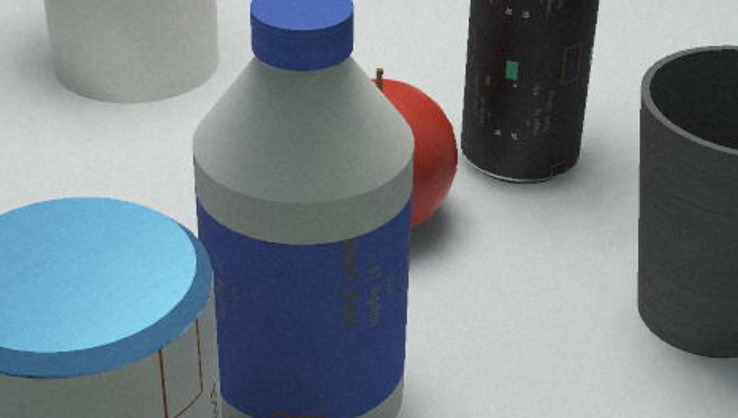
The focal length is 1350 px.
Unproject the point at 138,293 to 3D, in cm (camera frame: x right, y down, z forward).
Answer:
(-5.9, 2.2, 34.3)

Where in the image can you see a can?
[84,402]

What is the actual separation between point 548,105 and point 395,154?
0.172 m

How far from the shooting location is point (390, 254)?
415mm

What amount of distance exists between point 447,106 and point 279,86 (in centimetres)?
25.7

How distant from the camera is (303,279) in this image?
0.404m

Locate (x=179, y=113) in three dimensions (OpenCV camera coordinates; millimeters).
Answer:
(-88, -45, 628)

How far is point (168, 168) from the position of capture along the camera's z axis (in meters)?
0.590

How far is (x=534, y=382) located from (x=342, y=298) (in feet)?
0.337

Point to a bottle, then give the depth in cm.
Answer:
(306, 233), 39.4 cm

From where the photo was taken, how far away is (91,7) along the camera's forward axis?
0.607m

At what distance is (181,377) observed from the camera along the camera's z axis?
0.345 metres

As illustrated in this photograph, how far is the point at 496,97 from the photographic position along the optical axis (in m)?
0.561

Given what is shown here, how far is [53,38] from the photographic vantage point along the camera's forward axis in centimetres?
63.6

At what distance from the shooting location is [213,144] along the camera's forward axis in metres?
0.401
